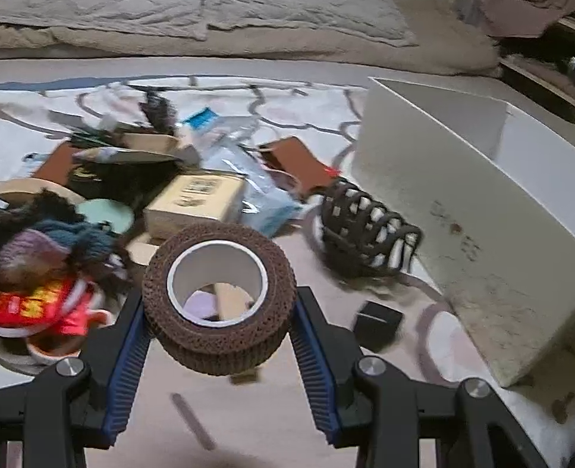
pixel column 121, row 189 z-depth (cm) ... 26.7
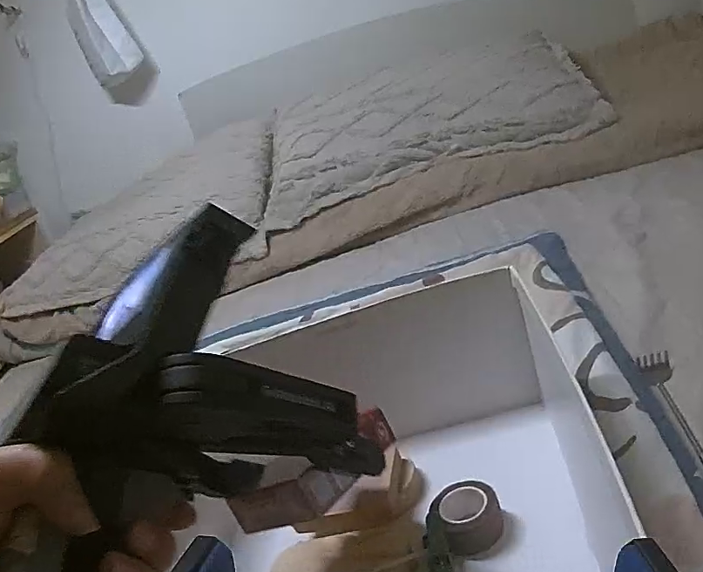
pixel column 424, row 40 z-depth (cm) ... 119.7
